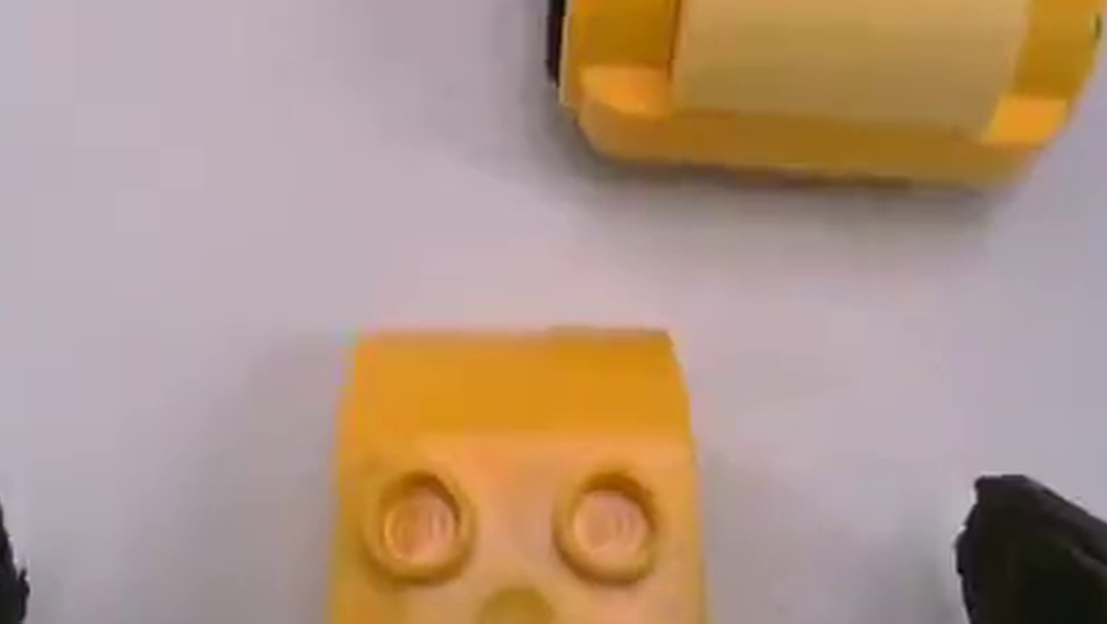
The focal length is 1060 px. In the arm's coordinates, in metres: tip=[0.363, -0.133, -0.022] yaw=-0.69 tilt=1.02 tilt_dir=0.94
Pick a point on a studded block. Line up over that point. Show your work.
Studded block: pixel (519, 584)
Going straight down, the gripper lands at: (492, 541)
Error right in the image ≈ 0.002 m
Error up in the image ≈ -0.004 m
Image right, in the arm's axes = (cos(yaw), sin(yaw)) = (cos(-0.69), sin(-0.69)) = (0.771, -0.637)
Image up, in the arm's axes = (-sin(yaw), cos(yaw)) = (0.637, 0.771)
Move = error right × image right + error up × image up = 0.002 × (0.771, -0.637) + (-0.004) × (0.637, 0.771) = (-0.001, -0.004) m
New position = tip + move = (0.363, -0.133) + (-0.001, -0.004) = (0.362, -0.137) m
Length of the move = √((-0.001)² + (-0.004)²) = 0.004 m
Lined up before the move (within 0.02 m)? 0.004 < 0.02, so yes
